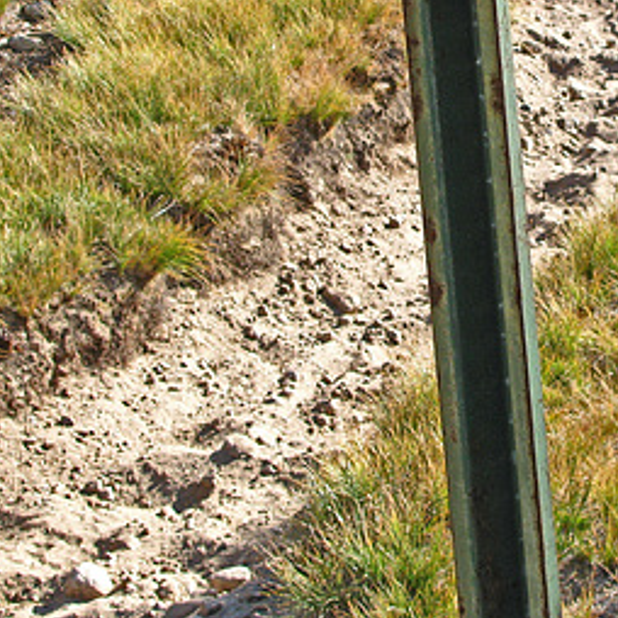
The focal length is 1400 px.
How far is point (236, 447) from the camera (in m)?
3.51
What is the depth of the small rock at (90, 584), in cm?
302.5
